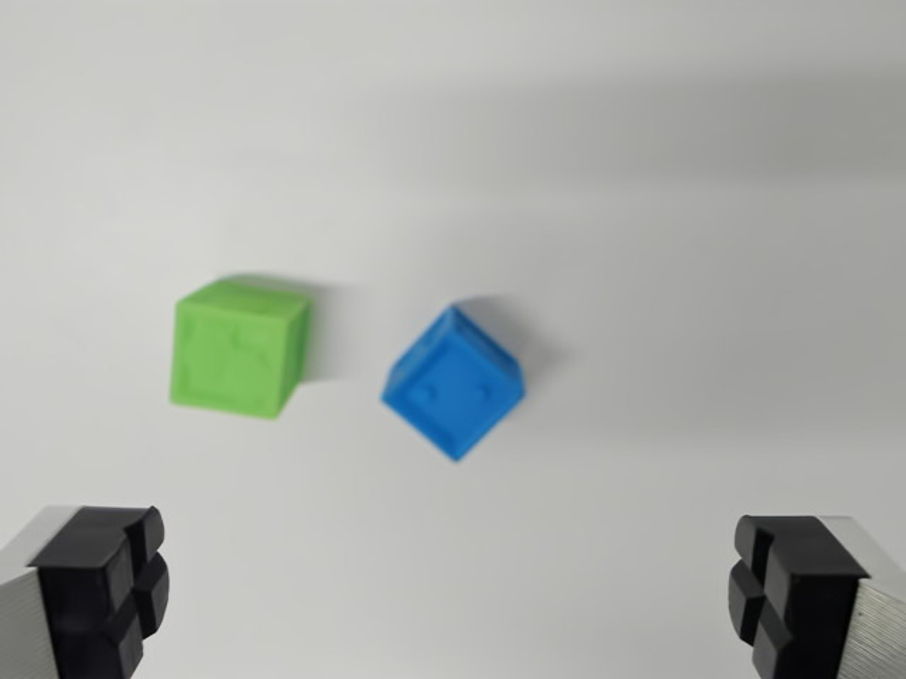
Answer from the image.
Teleop here, how wide is the bright green plastic cube at pixel <241, 343> so I can set the jaws? Answer in a sentence.

My estimate is 70 mm.

Depth to the bright green plastic cube at pixel <241, 343>, please. Tell me briefly.

Approximately 357 mm.

